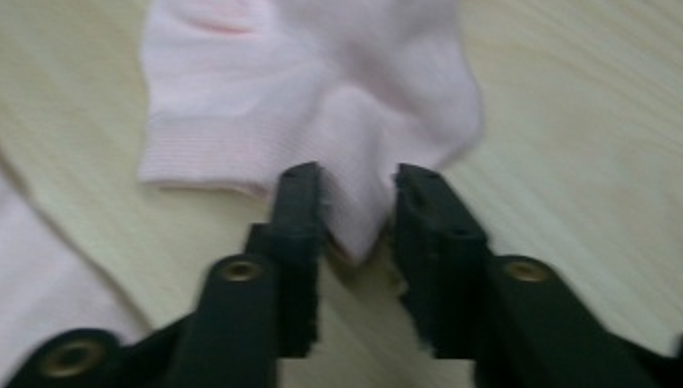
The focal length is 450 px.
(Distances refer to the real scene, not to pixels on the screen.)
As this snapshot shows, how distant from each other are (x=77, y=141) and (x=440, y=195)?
0.100 m

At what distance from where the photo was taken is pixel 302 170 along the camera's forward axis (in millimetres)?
93

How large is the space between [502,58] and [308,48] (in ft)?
0.196

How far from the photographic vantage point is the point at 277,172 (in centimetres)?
9.6

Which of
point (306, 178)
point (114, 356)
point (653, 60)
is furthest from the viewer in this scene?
point (653, 60)

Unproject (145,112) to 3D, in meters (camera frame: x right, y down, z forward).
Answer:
(-0.049, -0.020, 0.108)

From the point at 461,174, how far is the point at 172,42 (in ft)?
0.263

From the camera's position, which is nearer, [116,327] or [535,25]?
[116,327]

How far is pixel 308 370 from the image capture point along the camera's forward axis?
11.0 cm

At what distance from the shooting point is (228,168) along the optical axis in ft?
0.315

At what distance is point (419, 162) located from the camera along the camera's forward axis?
0.098 meters

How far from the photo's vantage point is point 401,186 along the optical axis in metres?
0.090

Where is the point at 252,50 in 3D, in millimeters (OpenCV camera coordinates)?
(-22, -35, 108)

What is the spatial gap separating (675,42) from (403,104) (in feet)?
0.309

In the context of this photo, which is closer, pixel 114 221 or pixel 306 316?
pixel 306 316

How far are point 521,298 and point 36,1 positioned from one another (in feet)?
0.509

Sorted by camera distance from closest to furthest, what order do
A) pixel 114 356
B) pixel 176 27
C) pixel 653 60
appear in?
pixel 114 356
pixel 176 27
pixel 653 60

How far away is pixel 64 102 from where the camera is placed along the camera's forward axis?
12.3cm

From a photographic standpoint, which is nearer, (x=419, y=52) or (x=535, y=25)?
(x=419, y=52)

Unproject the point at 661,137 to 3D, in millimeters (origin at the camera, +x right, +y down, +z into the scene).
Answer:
(88, -16, 127)

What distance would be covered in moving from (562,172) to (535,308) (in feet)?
0.235

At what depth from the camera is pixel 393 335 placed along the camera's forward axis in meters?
0.112

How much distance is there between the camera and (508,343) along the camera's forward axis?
63mm
